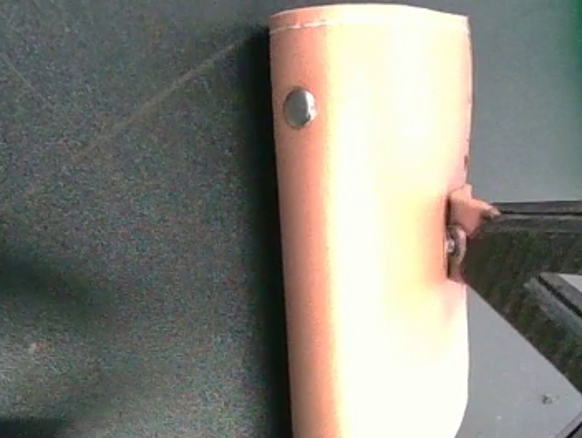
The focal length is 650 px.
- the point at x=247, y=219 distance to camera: 12.4 cm.
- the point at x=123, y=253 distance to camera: 9.8 cm.
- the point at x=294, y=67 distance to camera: 11.8 cm.
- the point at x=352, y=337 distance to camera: 12.8 cm.
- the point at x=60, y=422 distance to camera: 8.9 cm.
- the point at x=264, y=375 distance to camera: 13.2 cm.
